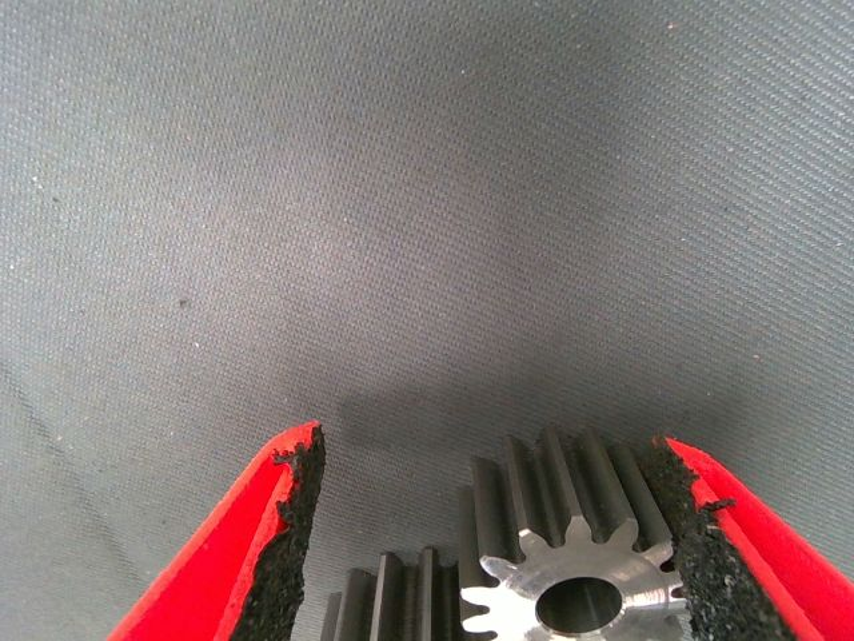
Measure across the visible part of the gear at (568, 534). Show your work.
Actual size ≈ 3.5 cm
Endpoints: (461, 534), (670, 534)
Size in pixels = 670 - 461 = 209 px
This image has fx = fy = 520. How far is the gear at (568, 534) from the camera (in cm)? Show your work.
Depth = focal length × actual size / size in pixels = 520 × 3.5 / 209 = 8.7 cm
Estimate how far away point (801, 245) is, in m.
0.090
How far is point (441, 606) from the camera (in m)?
0.104
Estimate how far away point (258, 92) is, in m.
0.079
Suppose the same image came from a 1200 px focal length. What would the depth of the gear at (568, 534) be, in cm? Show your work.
Depth = focal length × actual size / size in pixels = 1200 × 3.5 / 209 = 20.1 cm
